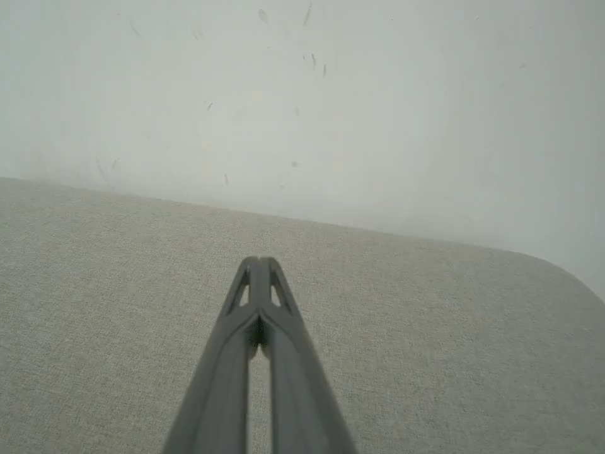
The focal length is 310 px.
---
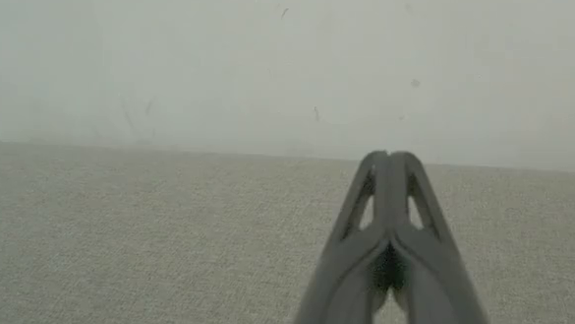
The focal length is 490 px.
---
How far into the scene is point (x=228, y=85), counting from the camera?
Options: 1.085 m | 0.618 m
0.618 m
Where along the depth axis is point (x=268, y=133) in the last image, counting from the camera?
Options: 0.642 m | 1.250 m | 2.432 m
0.642 m
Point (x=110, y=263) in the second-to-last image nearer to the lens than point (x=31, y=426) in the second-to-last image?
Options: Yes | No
No
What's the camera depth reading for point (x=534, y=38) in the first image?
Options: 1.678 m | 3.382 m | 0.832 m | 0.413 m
0.413 m
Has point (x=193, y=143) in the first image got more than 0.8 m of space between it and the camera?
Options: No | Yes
No
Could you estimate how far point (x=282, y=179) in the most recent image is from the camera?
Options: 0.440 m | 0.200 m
0.440 m
